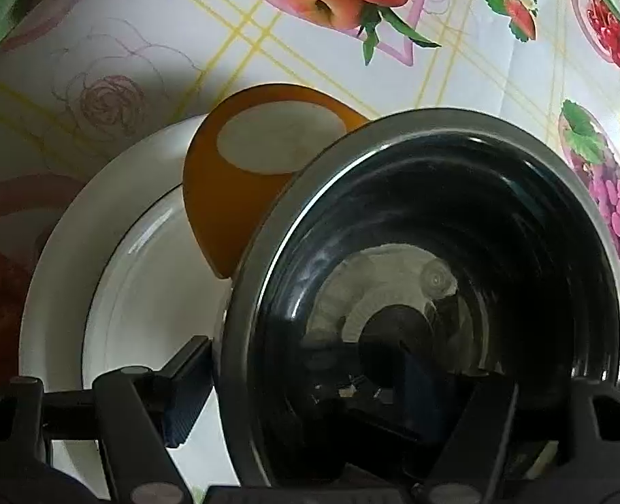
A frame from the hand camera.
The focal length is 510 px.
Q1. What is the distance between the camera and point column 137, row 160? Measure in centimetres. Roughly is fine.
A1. 19 centimetres

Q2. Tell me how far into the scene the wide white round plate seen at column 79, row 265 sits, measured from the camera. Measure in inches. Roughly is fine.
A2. 7 inches

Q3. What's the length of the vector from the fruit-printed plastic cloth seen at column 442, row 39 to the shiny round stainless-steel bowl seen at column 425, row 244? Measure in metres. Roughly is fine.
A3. 0.25 metres

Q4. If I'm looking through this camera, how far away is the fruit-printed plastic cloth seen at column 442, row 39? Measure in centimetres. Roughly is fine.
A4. 34 centimetres

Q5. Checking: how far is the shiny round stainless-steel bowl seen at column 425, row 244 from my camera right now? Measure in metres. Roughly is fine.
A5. 0.16 metres

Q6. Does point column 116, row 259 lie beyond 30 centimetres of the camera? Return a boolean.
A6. False

